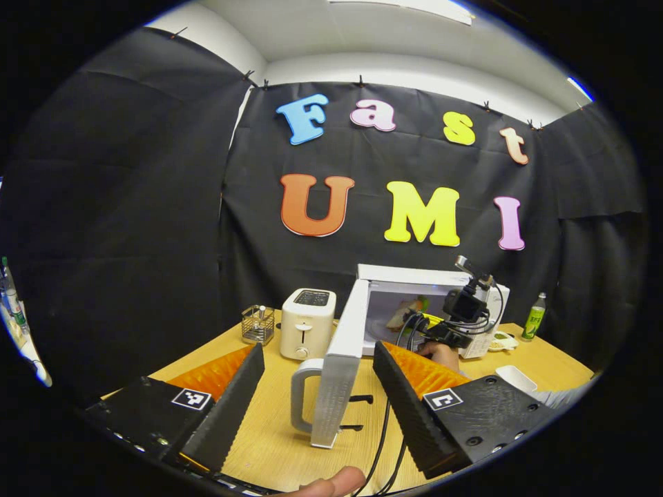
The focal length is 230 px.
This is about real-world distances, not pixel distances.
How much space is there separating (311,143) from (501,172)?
0.925m

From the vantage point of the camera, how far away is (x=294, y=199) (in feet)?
2.806

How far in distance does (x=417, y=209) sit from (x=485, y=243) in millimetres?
358

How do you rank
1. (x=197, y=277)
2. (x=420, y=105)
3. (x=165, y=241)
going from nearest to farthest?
1. (x=165, y=241)
2. (x=197, y=277)
3. (x=420, y=105)

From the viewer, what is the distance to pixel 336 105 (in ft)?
2.828

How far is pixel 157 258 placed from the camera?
1.870ft

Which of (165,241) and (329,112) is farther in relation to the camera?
(329,112)

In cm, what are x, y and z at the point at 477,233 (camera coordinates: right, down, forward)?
(63.3, -7.5, 80.6)

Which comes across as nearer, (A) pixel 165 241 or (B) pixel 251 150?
(A) pixel 165 241

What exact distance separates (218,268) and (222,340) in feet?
1.410

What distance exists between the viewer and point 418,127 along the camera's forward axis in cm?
84.0

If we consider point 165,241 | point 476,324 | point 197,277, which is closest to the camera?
point 476,324

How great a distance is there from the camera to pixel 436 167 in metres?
0.844

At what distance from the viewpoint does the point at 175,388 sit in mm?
59

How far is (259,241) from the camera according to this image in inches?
32.71

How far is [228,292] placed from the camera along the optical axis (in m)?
0.846

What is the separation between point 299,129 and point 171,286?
906mm

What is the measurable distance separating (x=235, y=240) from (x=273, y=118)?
2.226 ft

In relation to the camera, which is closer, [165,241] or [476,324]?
[476,324]

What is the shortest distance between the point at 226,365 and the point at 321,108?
113.3cm

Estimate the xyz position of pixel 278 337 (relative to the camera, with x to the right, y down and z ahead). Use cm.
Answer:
(-14.4, 28.0, 55.1)

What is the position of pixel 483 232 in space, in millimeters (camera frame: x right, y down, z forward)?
(665, -79, 798)

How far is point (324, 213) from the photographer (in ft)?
2.828
